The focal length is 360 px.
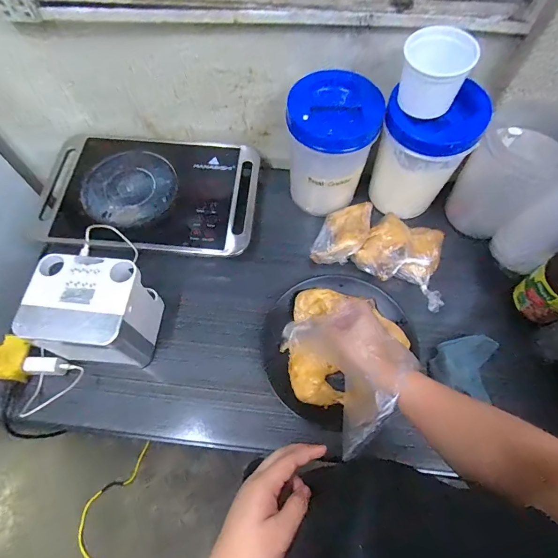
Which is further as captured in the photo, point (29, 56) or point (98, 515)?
point (98, 515)

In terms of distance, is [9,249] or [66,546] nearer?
[9,249]

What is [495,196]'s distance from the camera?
652mm

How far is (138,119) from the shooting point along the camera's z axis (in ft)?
2.634

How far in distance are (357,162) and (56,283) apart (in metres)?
0.555

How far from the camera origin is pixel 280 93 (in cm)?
69.2

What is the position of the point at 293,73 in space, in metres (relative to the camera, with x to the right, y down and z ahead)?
(0.027, -0.381, 0.666)

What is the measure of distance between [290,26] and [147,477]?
1.337 meters

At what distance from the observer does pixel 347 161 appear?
0.682 meters

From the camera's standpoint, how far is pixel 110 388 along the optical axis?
63.3cm

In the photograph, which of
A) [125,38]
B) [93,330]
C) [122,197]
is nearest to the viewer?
[93,330]

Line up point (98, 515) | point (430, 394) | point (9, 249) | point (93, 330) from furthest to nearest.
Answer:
1. point (98, 515)
2. point (9, 249)
3. point (93, 330)
4. point (430, 394)

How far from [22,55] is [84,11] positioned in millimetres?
206

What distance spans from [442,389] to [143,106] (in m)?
0.779

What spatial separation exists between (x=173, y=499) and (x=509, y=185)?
1313 millimetres

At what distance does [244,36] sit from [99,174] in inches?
15.69

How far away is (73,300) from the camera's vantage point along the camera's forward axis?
0.532 meters

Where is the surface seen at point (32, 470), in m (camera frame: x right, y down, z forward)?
(-0.867, 0.671, 1.259)

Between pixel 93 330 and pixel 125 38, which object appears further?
pixel 125 38

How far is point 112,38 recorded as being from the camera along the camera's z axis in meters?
0.642

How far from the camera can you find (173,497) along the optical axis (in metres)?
1.206

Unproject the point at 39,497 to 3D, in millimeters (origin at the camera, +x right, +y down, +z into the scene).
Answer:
(-844, 770, 1262)

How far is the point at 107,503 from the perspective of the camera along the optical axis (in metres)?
1.167
